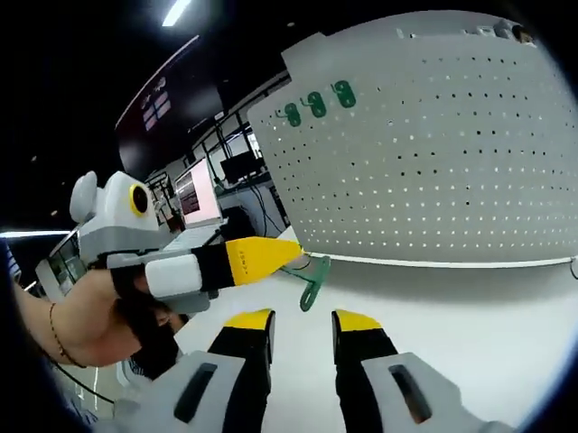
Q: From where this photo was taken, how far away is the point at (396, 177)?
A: Somewhere near 25.5 cm.
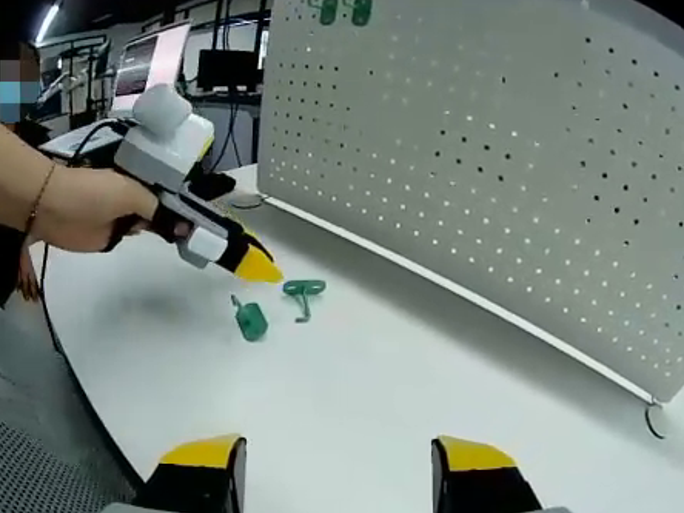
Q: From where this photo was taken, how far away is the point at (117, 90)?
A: Somewhere near 67.4 cm.
